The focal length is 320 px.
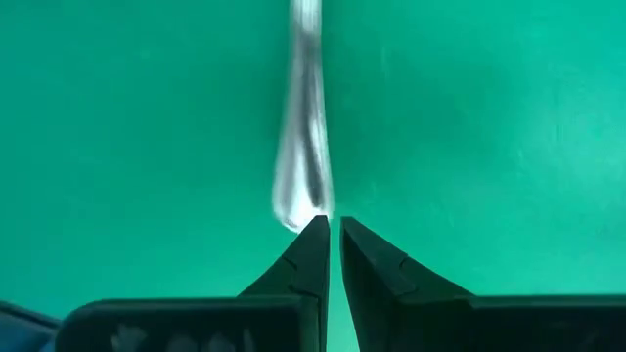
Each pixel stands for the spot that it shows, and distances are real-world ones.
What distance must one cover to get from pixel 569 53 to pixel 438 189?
6.0 cm

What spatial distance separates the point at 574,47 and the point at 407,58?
5.2 centimetres

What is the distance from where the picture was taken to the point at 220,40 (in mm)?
103

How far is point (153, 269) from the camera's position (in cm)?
15.2

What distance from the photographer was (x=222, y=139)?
0.390 ft

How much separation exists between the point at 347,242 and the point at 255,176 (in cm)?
5.0

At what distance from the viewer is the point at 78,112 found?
0.119 m

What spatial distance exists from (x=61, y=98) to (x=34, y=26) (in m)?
0.024

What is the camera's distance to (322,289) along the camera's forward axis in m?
0.065

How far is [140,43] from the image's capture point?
0.105 meters

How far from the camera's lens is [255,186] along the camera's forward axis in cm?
12.7

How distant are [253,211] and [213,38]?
0.217 feet

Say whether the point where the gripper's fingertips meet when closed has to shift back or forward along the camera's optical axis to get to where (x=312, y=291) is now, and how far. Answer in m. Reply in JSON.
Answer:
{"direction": "back", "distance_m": 0.048}

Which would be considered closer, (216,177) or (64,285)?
(216,177)

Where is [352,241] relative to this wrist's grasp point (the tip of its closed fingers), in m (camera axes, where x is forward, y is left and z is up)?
(-0.023, 0.000, 0.001)

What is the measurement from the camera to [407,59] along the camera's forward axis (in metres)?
0.105

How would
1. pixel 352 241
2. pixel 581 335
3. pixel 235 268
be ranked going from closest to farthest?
pixel 581 335 → pixel 352 241 → pixel 235 268

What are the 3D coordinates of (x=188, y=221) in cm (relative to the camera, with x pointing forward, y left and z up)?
(13.6, 5.3, -1.9)

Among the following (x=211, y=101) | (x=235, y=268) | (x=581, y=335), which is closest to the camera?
(x=581, y=335)

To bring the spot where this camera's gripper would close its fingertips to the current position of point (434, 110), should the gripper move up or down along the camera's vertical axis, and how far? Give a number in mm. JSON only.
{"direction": "up", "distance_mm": 42}

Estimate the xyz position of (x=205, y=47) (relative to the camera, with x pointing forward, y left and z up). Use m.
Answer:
(0.104, 0.035, 0.042)

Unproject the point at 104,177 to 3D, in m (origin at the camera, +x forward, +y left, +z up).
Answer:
(0.130, 0.085, 0.000)

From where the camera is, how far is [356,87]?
0.107 m

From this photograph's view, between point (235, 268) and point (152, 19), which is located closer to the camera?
point (152, 19)

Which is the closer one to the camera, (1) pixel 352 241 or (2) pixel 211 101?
(1) pixel 352 241

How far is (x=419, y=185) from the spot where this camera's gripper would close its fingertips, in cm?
3.8

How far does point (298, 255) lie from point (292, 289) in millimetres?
15
